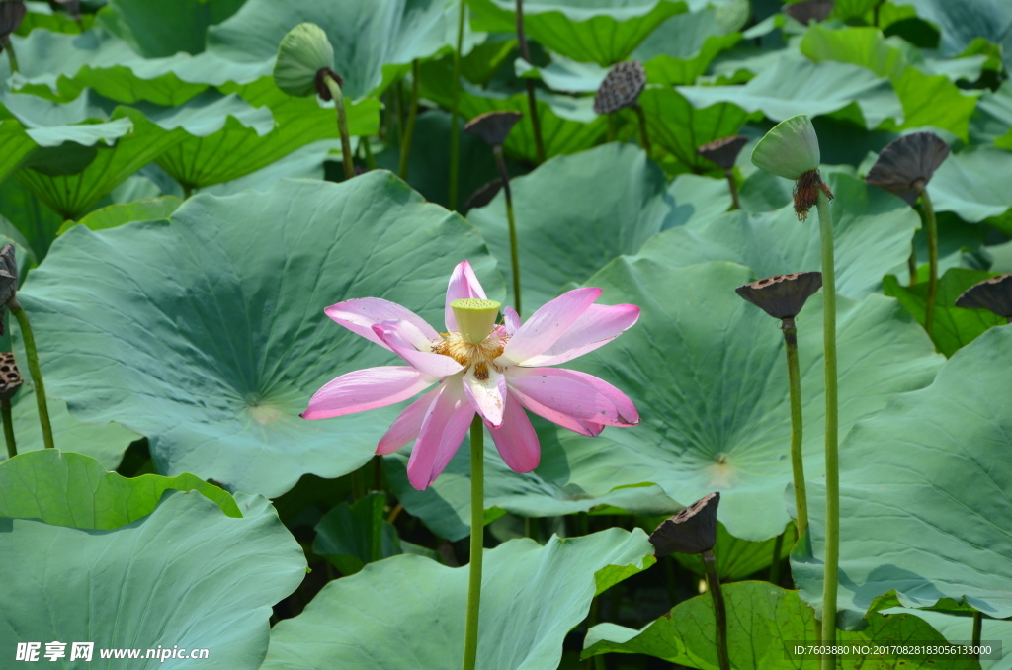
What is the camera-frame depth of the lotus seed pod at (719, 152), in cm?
441.5
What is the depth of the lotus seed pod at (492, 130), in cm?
433.2
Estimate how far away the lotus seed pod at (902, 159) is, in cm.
383.8
